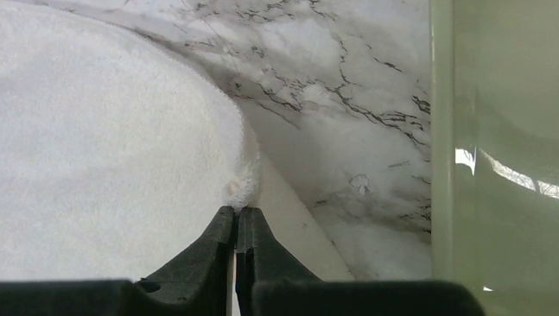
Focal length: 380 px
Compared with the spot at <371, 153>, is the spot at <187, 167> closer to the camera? no
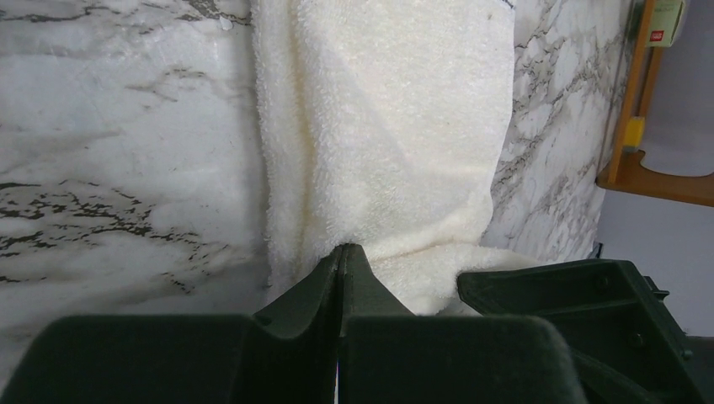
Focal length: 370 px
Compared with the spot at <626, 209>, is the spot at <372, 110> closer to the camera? yes
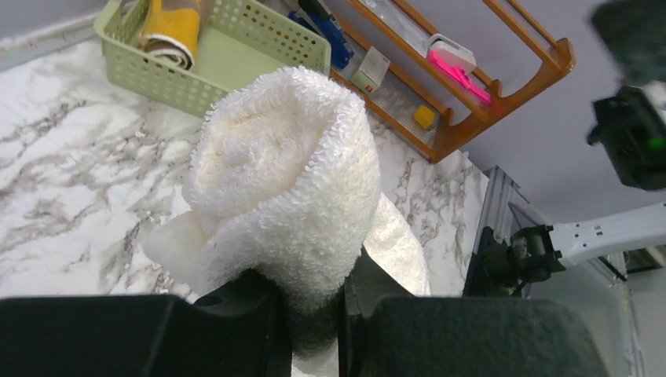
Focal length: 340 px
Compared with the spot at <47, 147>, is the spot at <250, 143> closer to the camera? yes
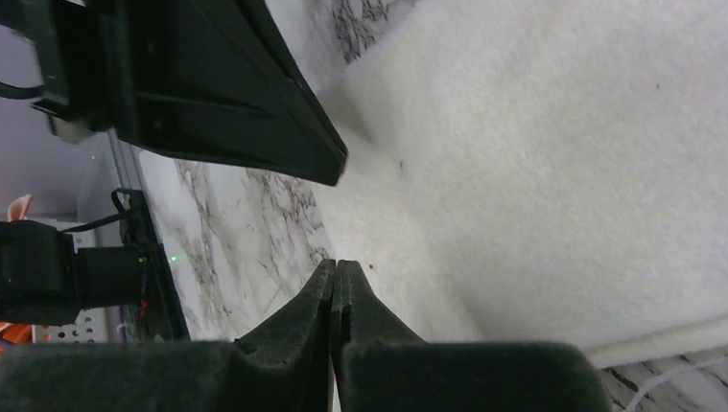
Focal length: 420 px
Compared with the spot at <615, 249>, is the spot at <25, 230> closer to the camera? no
